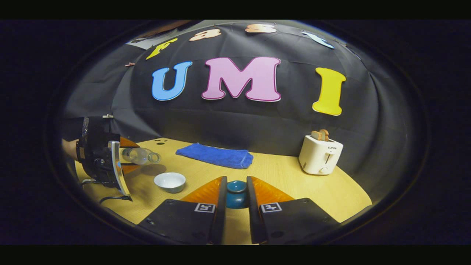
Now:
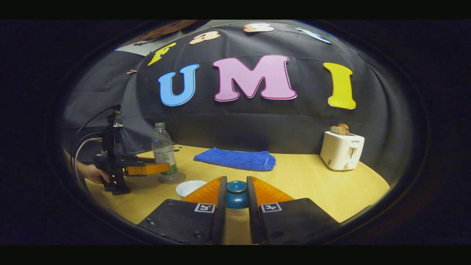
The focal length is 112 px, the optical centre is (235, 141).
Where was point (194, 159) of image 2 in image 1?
[176, 152]
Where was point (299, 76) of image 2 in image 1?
[287, 79]
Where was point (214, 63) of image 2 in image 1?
[206, 62]
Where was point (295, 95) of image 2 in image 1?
[279, 98]
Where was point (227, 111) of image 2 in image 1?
[212, 109]
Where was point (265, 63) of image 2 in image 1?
[255, 65]
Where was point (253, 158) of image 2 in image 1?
[231, 156]
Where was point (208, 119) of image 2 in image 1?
[193, 116]
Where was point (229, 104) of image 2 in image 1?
[215, 102]
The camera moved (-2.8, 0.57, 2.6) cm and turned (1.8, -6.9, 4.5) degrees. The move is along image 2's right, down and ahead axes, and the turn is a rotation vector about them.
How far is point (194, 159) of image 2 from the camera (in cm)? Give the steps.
In image 1: (176, 152)
Lens distortion: too large to triangulate
Depth by eye ≈ 48.4 cm
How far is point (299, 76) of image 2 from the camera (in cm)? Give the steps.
In image 1: (287, 79)
Lens distortion: too large to triangulate
Depth by eye ≈ 34.0 cm
